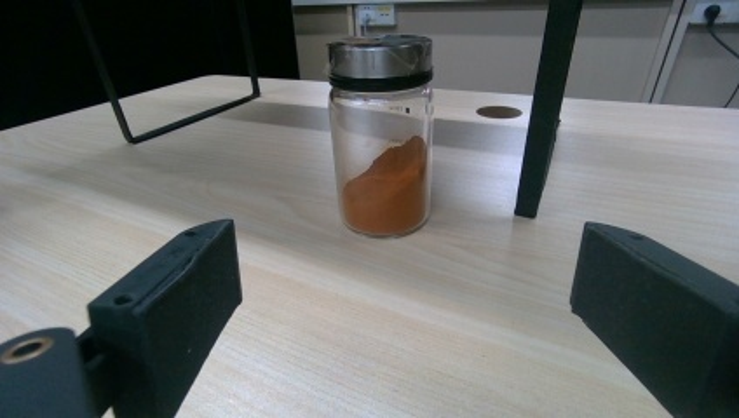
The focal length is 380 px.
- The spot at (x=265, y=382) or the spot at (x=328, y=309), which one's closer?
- the spot at (x=265, y=382)
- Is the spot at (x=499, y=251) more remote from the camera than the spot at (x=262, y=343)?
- yes
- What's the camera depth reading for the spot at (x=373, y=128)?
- about 21.4 cm
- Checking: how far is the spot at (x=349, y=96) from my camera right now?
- about 21.0 cm
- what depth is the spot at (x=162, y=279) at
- about 6.6 cm
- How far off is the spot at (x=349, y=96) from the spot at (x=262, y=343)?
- about 13.6 cm
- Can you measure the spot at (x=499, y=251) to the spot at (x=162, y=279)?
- about 20.7 cm
